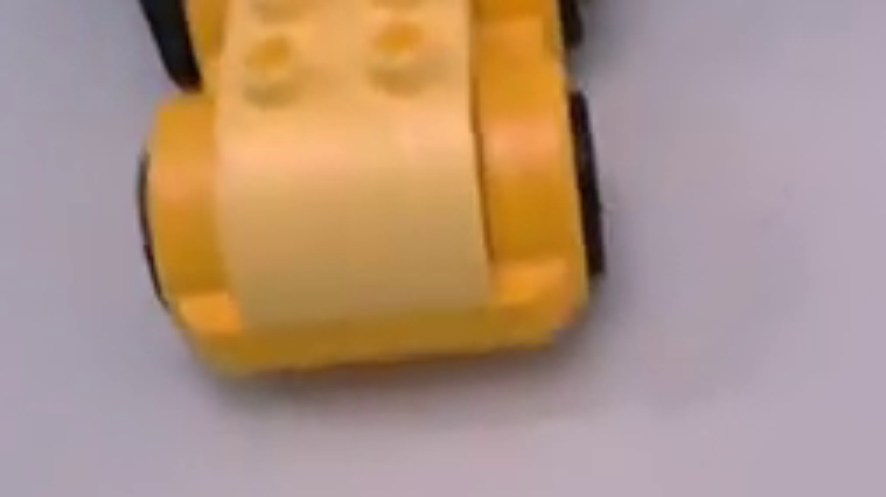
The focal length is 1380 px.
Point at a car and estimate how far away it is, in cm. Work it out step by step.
Position in the image: (355, 187)
Edges: (164, 105), (564, 66)
Size in pixels = √((564 - 164)² + (105 - 66)²) = 402 px
Real size ≈ 5.5 cm
Depth = focal length × real size / size in pixels = 1380 × 5.5 / 402 = 18.9 cm
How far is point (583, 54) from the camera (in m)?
0.235
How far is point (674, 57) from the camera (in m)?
0.232
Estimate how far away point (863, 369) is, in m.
0.191
